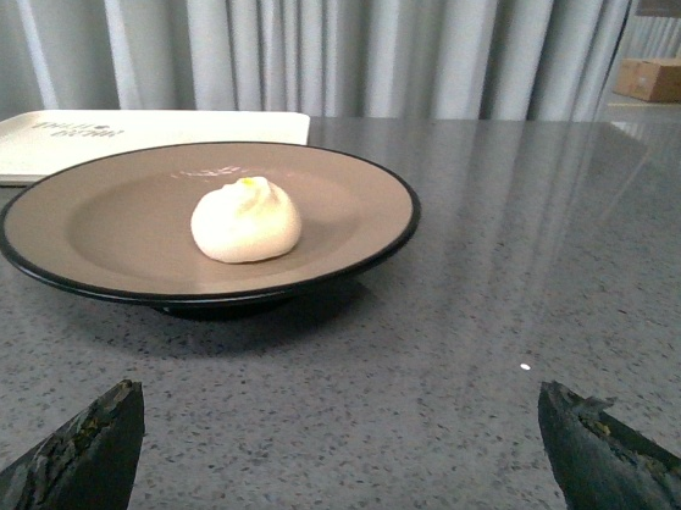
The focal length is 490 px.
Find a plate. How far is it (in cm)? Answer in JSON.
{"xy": [99, 231], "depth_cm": 27.6}
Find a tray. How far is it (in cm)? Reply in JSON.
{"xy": [12, 153], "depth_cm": 51.3}
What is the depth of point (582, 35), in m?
0.606
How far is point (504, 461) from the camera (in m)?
0.174
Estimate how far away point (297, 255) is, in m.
0.261
